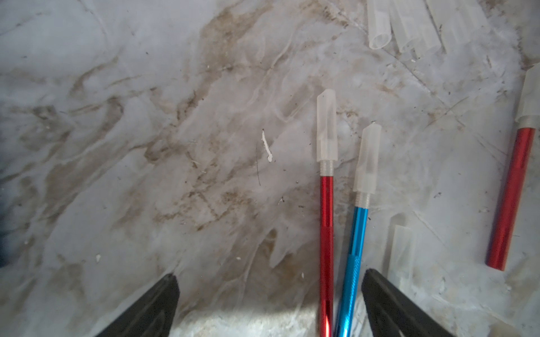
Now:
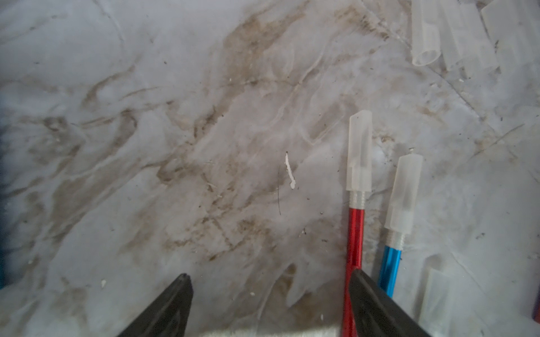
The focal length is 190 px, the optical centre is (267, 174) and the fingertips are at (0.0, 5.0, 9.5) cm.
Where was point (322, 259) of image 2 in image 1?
[300, 223]
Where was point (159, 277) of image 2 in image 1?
[151, 249]
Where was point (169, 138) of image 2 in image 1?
[154, 121]
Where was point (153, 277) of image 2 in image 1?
[145, 249]
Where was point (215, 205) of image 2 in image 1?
[200, 180]
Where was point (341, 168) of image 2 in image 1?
[312, 142]
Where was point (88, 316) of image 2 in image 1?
[85, 289]
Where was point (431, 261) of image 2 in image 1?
[396, 219]
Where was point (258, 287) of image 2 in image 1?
[243, 252]
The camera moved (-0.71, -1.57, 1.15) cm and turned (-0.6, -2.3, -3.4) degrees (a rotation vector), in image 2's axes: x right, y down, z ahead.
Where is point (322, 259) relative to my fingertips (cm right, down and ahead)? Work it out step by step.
Same point in image 1: (300, 223)
Lens distortion: small
Without the rotation = (300, 223) rotated by (0.6, 2.3, 3.4) degrees = (305, 223)
Parallax in y = 223 - 259 = -36 px
Pixels from centre = 223 - 174 = 49 px
Depth = (focal length · move down - pixels from centre · move ahead) / parallax = (190 · (-1.57) - 49 · 1.15) / (-36) = (-298.3 - 56.35) / (-36) = -354.65 / (-36) = 9.9 cm
Right of the camera ≈ 2.9 cm
Down from the camera ≈ 4.1 cm
From the fingertips = (right, down, depth) - fingertips = (2.9, 4.1, 9.9) - (0.0, 5.0, 9.5) = (2.9, -0.9, 0.4) cm
Between the fingers? maybe
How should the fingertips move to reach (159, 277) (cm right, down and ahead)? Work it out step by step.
Same point in image 1: (151, 249)
Lens distortion: small
Without the rotation = (151, 249) rotated by (0.6, 2.3, 3.4) degrees = (158, 238)
Parallax in y = 238 - 277 = -39 px
Pixels from centre = 238 - 174 = 64 px
Depth = (focal length · move down - pixels from centre · move ahead) / parallax = (190 · (-1.57) - 64 · 1.15) / (-39) = (-298.3 - 73.6) / (-39) = -371.9 / (-39) = 9.5 cm
Right of the camera ≈ -5.4 cm
Down from the camera ≈ 4.8 cm
From the fingertips = (right, down, depth) - fingertips = (-5.4, 4.8, 9.5) - (0.0, 5.0, 9.5) = (-5.4, -0.2, 0.0) cm
Between the fingers? no
